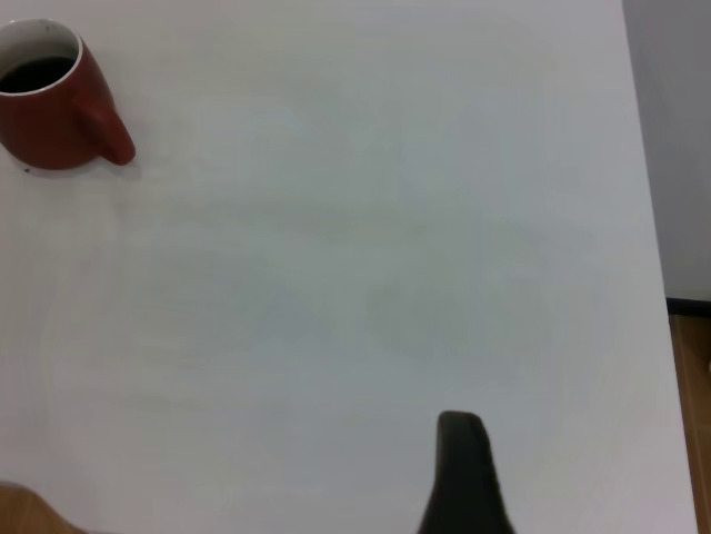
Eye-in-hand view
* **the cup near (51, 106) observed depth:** 50.5 centimeters
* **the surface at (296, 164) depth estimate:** 58.4 centimeters
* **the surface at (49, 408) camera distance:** 47.5 centimeters
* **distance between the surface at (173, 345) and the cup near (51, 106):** 19.9 centimeters
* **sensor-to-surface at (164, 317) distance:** 51.1 centimeters
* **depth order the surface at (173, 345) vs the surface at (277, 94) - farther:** the surface at (277, 94)
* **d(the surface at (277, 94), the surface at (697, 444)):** 126.2 centimeters
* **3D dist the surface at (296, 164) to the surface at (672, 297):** 120.7 centimeters
